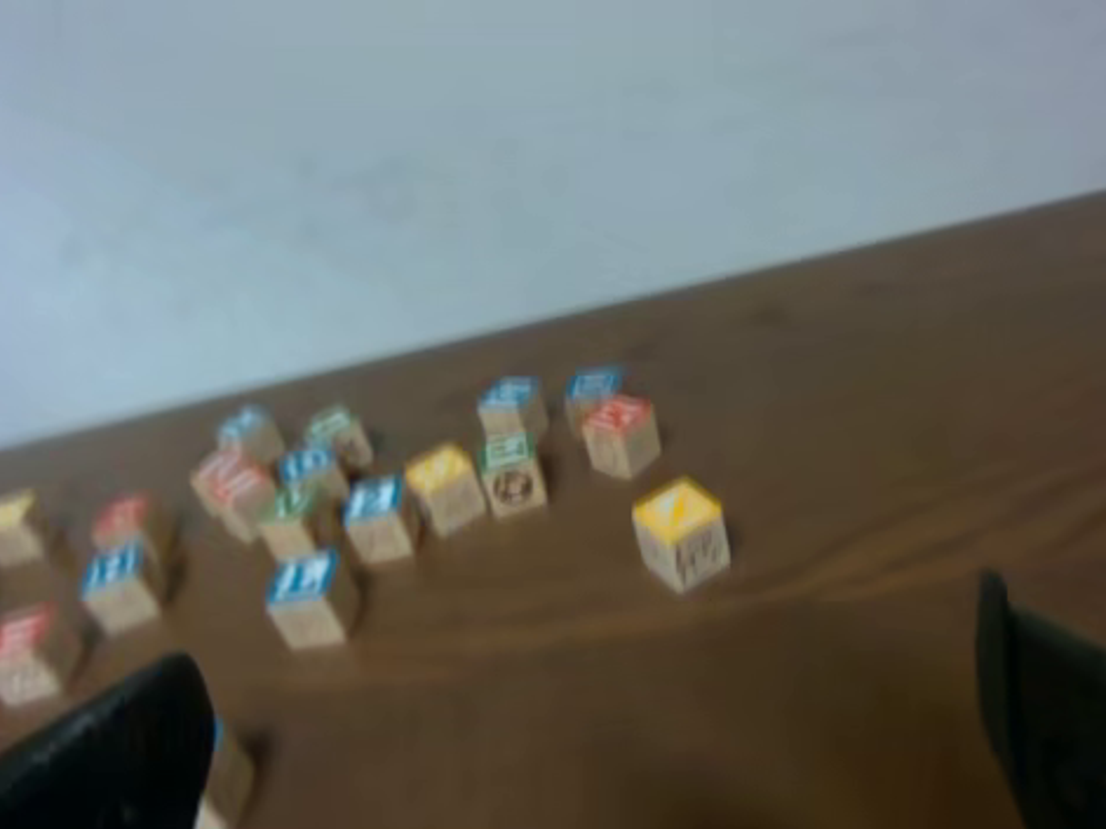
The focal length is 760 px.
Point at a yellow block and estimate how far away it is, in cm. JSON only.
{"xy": [682, 506], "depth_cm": 34.0}
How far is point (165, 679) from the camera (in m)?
0.088
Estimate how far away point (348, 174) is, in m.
0.570
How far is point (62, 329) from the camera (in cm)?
63.1
